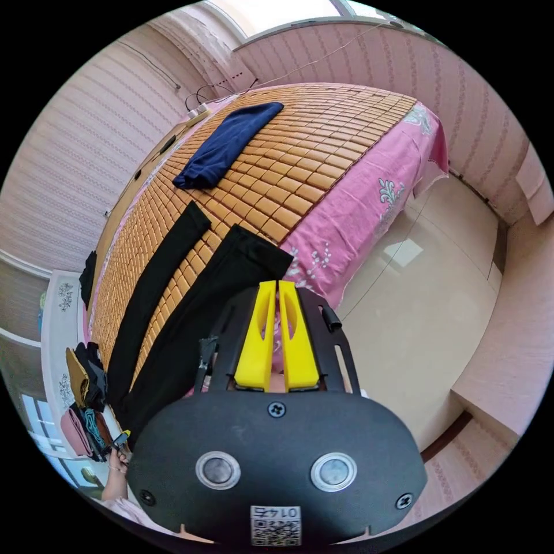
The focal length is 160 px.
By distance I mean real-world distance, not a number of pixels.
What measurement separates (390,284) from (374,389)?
0.497 meters

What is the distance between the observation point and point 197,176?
311mm

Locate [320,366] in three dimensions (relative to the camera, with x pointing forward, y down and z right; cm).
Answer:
(6.3, 3.5, 1.8)

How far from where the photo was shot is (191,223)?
1.032 feet

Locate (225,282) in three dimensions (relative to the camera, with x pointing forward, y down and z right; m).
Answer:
(0.244, -0.001, -0.082)

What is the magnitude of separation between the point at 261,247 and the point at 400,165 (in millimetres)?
302

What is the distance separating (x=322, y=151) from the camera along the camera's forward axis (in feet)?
0.768

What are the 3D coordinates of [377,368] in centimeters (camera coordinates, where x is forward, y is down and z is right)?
(59.3, 38.4, 44.5)

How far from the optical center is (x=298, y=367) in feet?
0.209

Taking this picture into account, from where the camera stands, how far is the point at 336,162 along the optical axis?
8.59 inches

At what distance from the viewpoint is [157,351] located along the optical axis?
284 millimetres

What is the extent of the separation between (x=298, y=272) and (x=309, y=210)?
0.308ft

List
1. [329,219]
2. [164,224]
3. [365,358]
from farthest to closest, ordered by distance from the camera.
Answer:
[365,358], [164,224], [329,219]

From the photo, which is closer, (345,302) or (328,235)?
(328,235)

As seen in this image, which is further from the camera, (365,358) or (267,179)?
(365,358)

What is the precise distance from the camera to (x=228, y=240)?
0.256 meters

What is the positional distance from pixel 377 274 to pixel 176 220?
816 millimetres

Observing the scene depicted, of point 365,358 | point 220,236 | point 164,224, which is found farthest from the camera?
point 365,358

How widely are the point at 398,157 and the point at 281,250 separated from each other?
0.943 feet

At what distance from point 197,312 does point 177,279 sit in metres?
0.106

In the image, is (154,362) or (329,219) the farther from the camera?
(154,362)

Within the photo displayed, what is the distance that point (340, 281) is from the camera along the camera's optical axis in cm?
27.3

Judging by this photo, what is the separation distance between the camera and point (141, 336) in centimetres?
32.4
